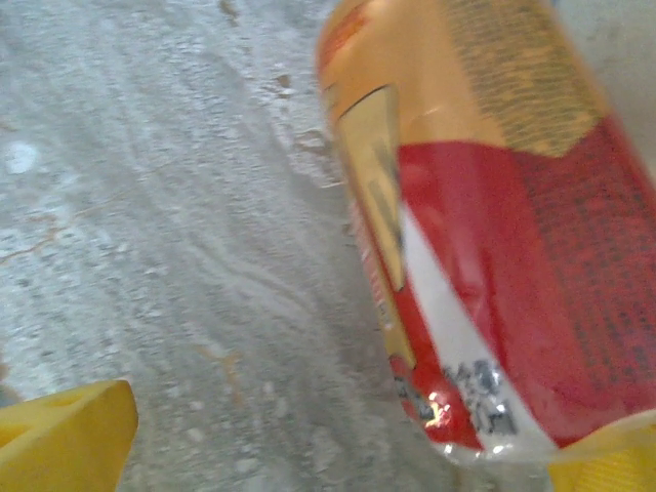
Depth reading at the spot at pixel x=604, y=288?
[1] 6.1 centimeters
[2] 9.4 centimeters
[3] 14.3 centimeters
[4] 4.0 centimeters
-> 1
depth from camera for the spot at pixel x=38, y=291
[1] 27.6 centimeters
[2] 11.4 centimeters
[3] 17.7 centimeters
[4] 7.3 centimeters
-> 2
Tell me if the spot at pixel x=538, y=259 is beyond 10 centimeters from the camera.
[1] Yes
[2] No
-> 2
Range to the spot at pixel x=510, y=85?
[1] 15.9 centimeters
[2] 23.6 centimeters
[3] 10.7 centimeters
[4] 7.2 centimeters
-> 4
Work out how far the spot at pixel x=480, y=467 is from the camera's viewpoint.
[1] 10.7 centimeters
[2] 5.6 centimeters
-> 1
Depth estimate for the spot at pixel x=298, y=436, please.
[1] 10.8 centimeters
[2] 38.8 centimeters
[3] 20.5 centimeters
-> 1
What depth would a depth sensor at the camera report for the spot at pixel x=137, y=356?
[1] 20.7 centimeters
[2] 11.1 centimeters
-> 2
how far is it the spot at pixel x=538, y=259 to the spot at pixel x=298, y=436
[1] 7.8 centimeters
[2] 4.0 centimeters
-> 1
